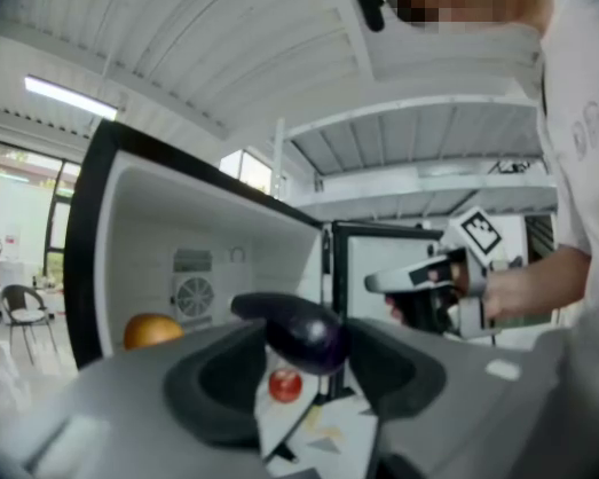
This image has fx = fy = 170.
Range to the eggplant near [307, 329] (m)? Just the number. 0.09
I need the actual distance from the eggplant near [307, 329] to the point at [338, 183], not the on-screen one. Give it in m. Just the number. 1.42
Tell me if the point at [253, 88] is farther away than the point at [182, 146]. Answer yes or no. no
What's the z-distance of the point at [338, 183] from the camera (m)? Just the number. 1.38
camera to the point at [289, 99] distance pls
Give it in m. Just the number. 1.61
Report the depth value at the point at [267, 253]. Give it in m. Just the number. 0.46
